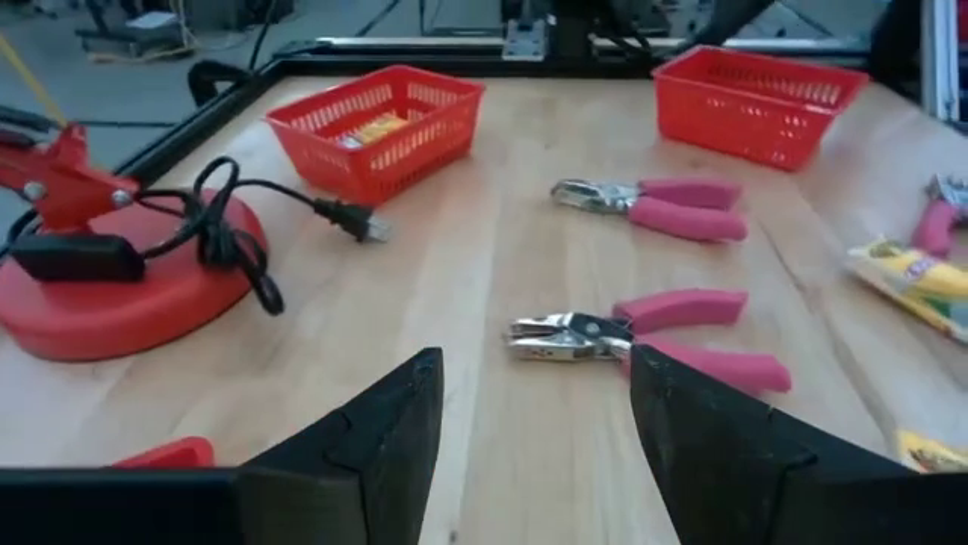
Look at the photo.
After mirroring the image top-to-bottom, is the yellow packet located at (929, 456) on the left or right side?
Right.

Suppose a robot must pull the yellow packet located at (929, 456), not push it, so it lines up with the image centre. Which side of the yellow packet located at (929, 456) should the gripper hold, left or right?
Left.

